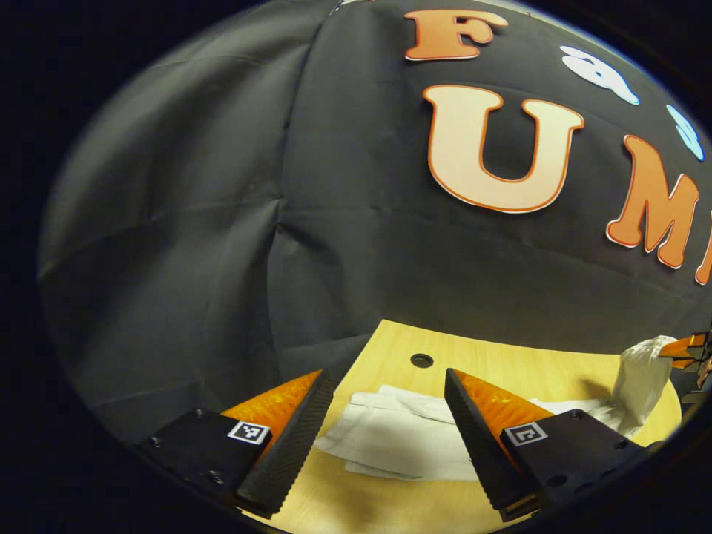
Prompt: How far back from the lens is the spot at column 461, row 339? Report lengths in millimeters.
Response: Approx. 600 mm

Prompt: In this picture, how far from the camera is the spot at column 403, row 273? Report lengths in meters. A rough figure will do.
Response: Approx. 0.59 m

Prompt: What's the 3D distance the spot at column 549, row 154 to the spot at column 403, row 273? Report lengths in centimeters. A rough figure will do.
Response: Approx. 48 cm

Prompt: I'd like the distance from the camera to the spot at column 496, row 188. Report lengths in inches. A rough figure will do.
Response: Approx. 16 in

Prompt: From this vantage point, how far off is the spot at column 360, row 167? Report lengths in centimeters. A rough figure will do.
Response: Approx. 50 cm

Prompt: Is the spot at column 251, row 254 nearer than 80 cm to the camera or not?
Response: Yes

